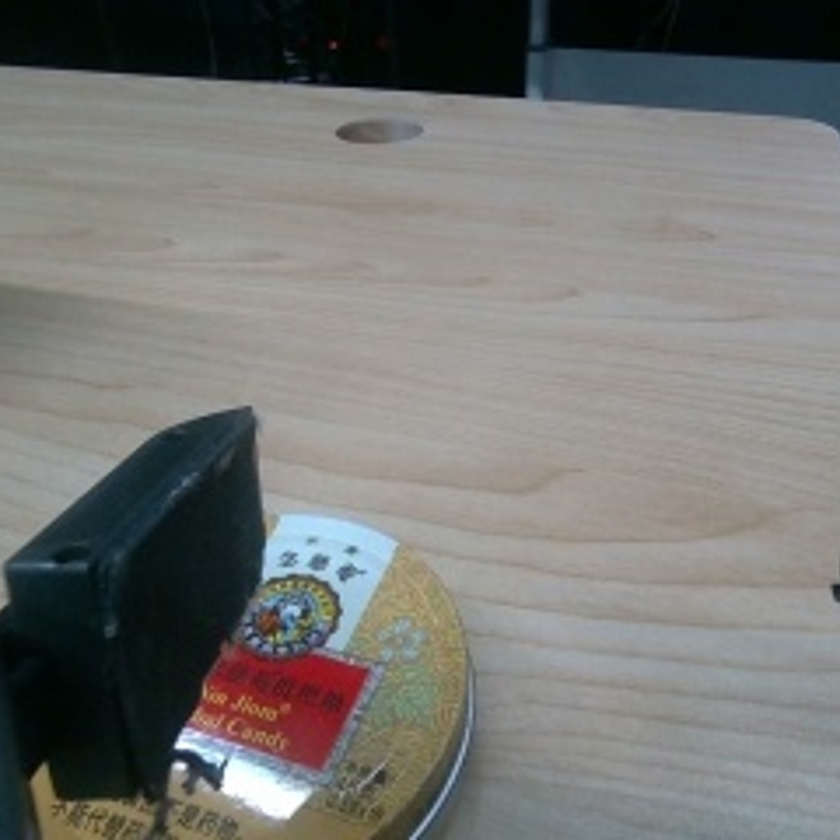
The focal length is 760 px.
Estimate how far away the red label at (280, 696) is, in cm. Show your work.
Actual span ≈ 1.5 cm
Edge pixels: (262, 752), (293, 659)
Span in the image = √((293 − 262)² + (752 − 659)²) = 98 px
Depth = focal length × actual span ÷ span in the image = 760 × 1.5 ÷ 98 = 11.6 cm
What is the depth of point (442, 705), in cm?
11.5
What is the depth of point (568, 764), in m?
0.132
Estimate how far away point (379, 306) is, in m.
0.262
